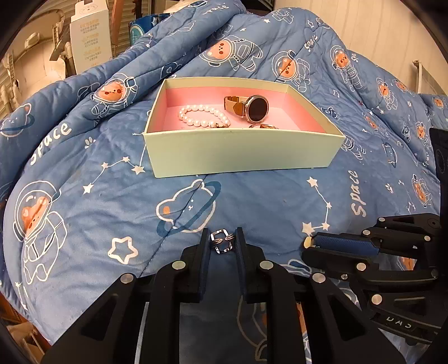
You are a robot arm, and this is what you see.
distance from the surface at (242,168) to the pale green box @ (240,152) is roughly 19 mm
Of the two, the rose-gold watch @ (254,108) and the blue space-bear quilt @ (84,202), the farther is the rose-gold watch.
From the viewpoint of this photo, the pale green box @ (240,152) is 144 mm away.
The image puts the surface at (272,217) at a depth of 135 mm.
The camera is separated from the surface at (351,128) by 273 mm.
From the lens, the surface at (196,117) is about 219 mm away.
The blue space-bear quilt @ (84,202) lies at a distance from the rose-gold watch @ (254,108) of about 219 mm.
